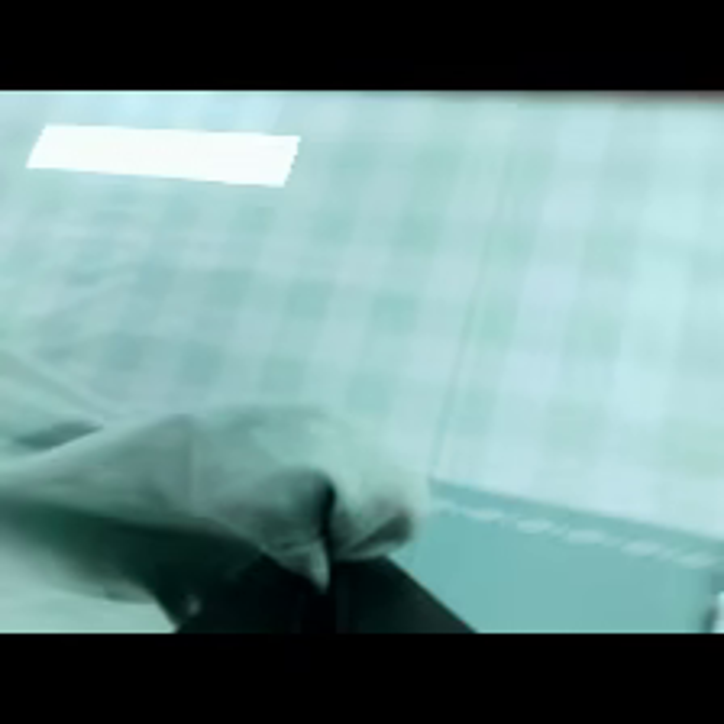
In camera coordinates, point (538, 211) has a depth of 0.613m.
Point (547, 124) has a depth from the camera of 0.637m.
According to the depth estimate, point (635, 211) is 0.595m from the camera.
